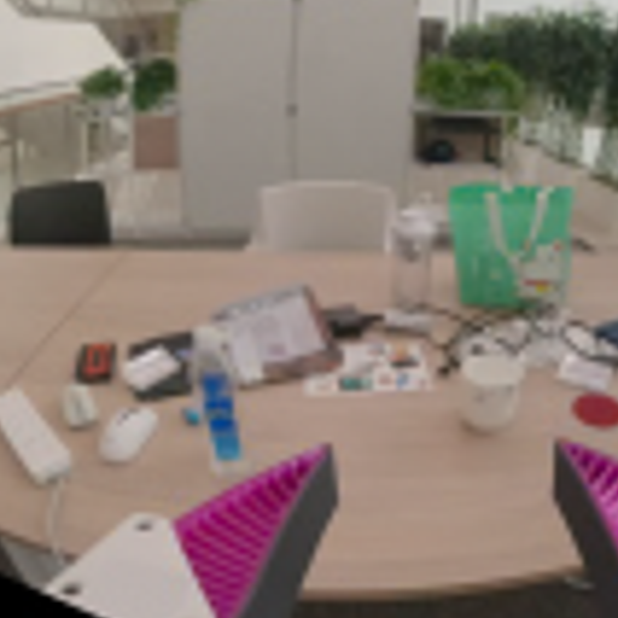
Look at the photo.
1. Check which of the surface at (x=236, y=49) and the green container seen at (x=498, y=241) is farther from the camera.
the surface at (x=236, y=49)
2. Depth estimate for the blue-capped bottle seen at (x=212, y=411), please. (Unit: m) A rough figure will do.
approx. 0.62 m
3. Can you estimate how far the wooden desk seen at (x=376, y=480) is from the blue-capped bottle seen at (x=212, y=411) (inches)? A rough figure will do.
approx. 9 in
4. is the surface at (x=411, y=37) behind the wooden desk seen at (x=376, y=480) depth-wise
yes
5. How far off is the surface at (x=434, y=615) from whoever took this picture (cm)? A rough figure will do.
approx. 142 cm
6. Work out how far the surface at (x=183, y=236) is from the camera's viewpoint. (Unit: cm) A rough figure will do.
approx. 345 cm
